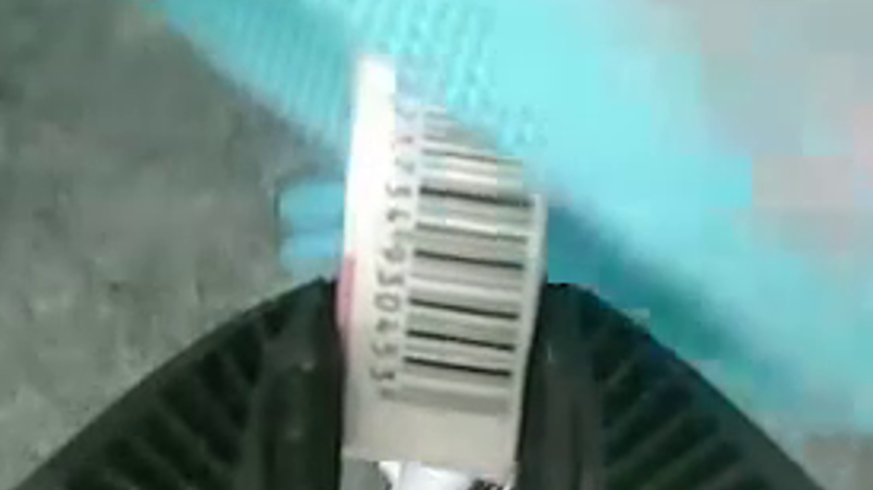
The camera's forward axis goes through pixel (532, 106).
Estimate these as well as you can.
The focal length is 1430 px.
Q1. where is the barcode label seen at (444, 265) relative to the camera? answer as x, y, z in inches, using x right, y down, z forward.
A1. -0.3, 0.6, 5.0

